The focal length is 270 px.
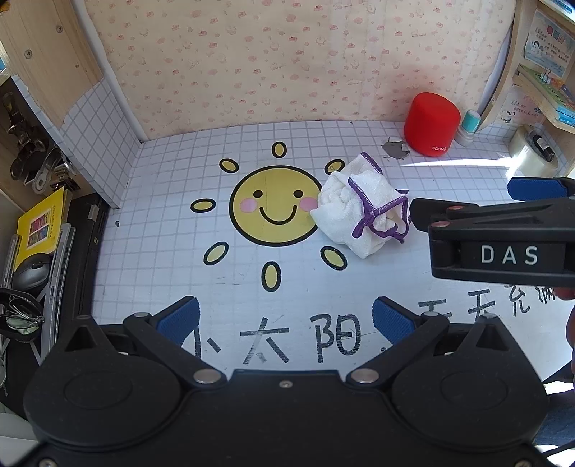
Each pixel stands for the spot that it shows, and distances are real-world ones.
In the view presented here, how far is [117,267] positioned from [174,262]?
0.274 feet

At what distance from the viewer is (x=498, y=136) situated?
14.33 inches

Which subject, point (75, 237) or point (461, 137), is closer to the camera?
point (75, 237)

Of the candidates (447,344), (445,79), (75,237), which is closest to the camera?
(447,344)

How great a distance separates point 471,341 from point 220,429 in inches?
2.86

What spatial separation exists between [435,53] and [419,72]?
40mm

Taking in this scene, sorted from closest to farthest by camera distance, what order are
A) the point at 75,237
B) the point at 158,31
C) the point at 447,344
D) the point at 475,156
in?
the point at 447,344, the point at 158,31, the point at 75,237, the point at 475,156

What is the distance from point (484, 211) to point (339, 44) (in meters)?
0.301

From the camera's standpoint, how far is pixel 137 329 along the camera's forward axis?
0.075m

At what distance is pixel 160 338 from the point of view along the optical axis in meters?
0.072

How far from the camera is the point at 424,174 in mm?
334

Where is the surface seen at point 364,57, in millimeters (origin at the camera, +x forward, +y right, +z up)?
(286, 106, 236)

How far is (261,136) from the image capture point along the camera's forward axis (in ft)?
1.237

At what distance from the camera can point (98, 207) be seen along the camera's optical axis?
30.0 centimetres

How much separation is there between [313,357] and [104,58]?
0.445 m

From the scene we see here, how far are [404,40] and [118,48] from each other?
371 millimetres

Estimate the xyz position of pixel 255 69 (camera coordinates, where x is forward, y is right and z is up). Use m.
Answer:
(0.306, -0.040, 0.221)

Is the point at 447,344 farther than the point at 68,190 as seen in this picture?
No

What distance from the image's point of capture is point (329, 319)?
0.252m

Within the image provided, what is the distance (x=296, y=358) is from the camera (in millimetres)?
236

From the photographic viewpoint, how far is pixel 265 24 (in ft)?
0.798

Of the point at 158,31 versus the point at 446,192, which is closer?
the point at 158,31

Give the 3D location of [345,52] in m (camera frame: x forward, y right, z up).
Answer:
(0.282, 0.078, 0.237)
